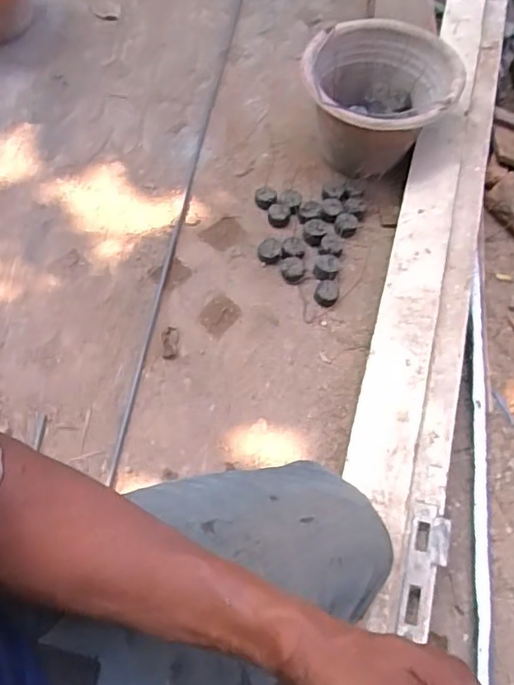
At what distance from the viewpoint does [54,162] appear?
3.175 feet

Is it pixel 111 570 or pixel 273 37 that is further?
pixel 273 37

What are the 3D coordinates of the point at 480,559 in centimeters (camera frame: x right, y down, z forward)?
(26.8, 26.0, 69.4)

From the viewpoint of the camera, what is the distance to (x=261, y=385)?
0.795 m

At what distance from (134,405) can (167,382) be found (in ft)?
0.176

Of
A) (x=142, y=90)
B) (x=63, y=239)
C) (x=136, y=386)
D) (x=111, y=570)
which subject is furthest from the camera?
(x=142, y=90)

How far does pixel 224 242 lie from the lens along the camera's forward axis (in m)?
0.901

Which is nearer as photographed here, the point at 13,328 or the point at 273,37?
the point at 13,328

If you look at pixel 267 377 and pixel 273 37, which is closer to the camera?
pixel 267 377

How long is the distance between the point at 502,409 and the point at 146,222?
23.43 inches

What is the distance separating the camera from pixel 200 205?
3.073ft

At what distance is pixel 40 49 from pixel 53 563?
108.5 centimetres

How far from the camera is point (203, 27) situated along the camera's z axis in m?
1.176

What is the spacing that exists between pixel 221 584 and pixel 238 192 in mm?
737

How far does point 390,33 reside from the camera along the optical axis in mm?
922

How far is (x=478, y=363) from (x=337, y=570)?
424mm

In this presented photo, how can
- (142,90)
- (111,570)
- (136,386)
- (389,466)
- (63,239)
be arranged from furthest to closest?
1. (142,90)
2. (63,239)
3. (136,386)
4. (389,466)
5. (111,570)

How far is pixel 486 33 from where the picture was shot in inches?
42.11

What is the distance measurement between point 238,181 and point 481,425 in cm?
54.1

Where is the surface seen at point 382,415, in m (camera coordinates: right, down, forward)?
(0.154, 0.089, 0.712)

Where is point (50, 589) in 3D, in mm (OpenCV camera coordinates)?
(-119, 143, 330)

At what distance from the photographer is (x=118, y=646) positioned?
1.287ft

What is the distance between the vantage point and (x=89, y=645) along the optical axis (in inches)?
15.18
